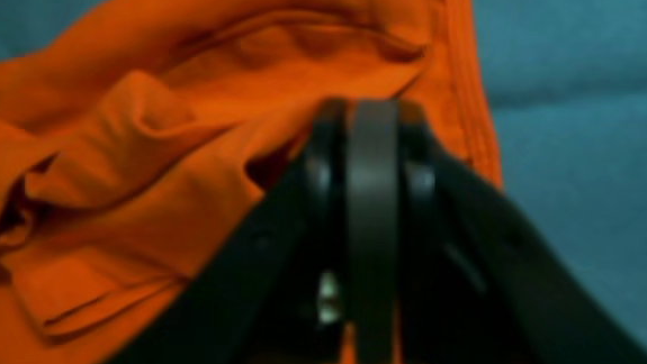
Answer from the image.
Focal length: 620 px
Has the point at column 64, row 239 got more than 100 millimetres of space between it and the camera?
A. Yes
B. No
A. Yes
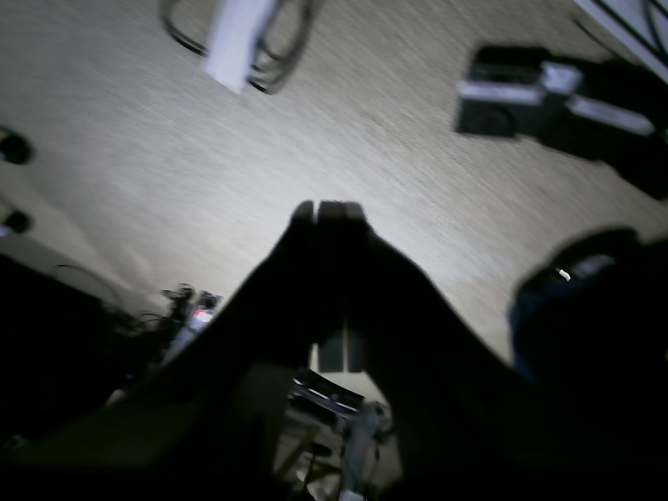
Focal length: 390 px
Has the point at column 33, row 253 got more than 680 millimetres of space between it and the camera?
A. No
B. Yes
B. Yes
